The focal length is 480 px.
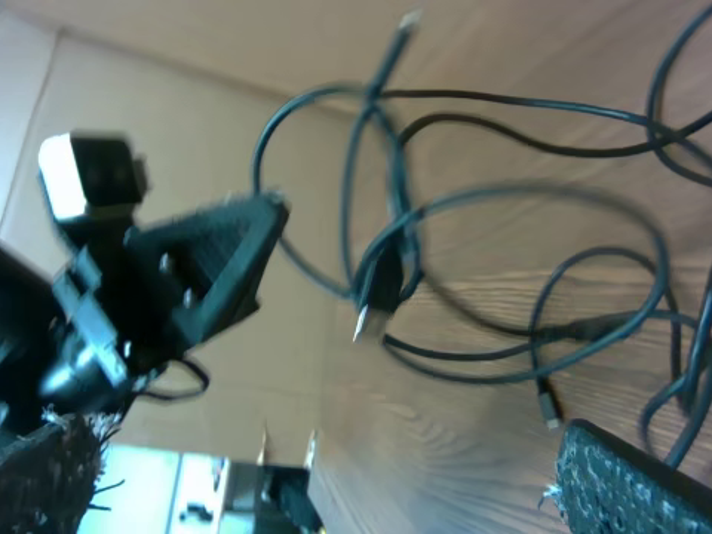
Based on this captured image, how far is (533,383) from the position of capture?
41.0 cm

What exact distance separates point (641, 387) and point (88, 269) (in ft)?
1.084

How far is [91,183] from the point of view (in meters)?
0.245

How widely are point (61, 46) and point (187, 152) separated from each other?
0.316 meters

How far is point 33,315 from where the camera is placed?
26.7cm

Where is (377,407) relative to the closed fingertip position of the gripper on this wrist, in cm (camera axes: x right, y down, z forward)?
(3.6, 17.4, 62.5)

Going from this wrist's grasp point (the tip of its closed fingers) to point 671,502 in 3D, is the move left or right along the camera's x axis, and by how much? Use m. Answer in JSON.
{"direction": "right", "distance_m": 0.047}

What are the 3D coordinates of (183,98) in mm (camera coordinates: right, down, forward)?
(-364, -354, 992)

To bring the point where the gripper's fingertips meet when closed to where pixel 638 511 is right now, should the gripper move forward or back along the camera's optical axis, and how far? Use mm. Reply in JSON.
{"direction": "back", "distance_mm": 22}

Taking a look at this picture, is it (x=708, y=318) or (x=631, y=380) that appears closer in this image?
(x=708, y=318)

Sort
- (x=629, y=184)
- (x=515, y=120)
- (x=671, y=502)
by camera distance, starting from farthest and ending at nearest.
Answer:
(x=515, y=120)
(x=629, y=184)
(x=671, y=502)

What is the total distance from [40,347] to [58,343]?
1.3 centimetres

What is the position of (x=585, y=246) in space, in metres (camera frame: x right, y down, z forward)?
(0.179, -0.016, 0.384)

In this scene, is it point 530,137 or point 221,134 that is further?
point 221,134

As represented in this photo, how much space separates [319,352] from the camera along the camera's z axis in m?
1.054

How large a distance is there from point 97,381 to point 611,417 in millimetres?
326

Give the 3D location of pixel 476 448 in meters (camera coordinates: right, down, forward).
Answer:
(0.115, 0.174, 0.466)

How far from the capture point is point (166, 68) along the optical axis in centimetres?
98.4

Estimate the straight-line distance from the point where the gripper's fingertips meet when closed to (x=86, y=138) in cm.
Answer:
22.9

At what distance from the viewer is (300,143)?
3.512ft

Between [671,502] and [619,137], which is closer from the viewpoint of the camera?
[671,502]

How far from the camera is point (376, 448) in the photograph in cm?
69.5

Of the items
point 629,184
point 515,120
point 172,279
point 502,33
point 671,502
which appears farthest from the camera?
point 502,33

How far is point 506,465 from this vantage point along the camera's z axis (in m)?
0.422

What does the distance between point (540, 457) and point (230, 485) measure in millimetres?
3883

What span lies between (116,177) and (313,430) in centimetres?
87.1

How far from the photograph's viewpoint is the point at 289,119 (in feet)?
3.492
